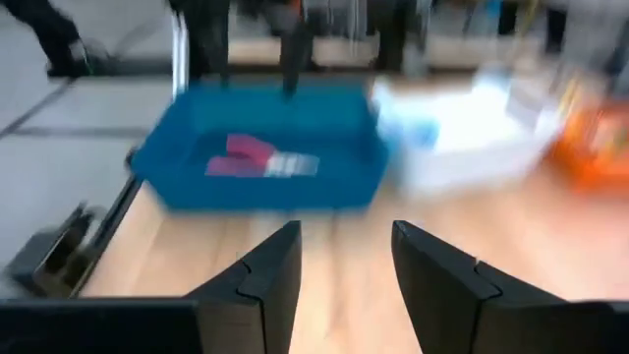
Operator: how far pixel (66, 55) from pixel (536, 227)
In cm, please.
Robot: 77.0cm
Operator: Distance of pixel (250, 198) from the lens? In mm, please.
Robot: 326mm
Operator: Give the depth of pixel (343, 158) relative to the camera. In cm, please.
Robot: 43.1cm
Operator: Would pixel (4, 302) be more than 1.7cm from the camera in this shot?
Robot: yes
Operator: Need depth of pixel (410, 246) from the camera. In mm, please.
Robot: 89mm
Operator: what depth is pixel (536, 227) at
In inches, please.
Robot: 13.6in
